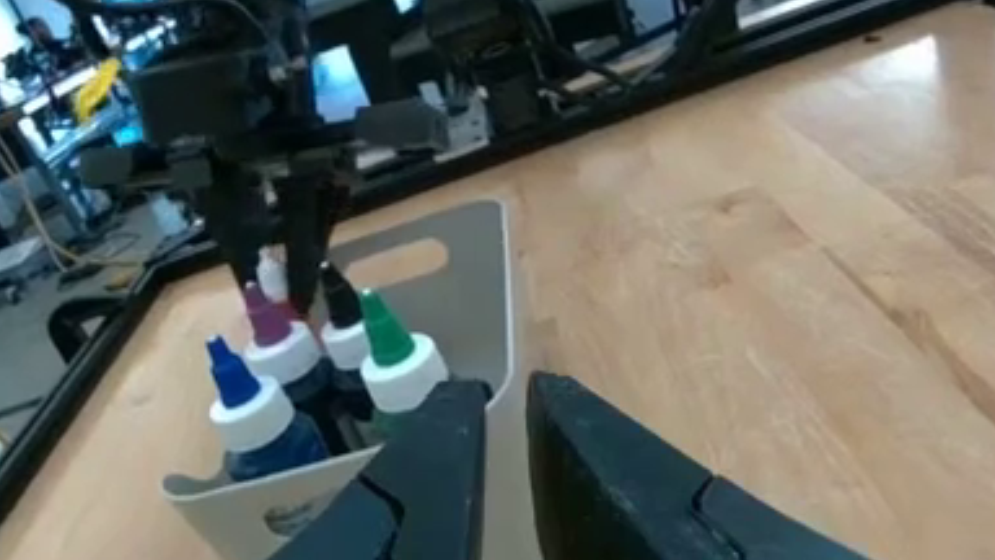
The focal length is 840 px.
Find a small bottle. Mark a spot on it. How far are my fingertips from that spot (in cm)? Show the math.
Where the fingertips would meet: pixel (496, 397), depth ≈ 11.0 cm
Small bottle: pixel (270, 436), depth ≈ 29.1 cm
Ahead = object depth − fingertip depth = 29.1 − 11.0 = 18.1 cm
Right of the fingertips ≈ -6.1 cm
Down from the fingertips ≈ 4.5 cm
Total distance = √(ahead² + right² + down²) = √(18.1² + (-6.1)² + 4.5²) = 19.6 cm
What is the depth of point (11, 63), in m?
4.36
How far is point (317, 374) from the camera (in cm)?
33.3
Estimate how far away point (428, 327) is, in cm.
46.4
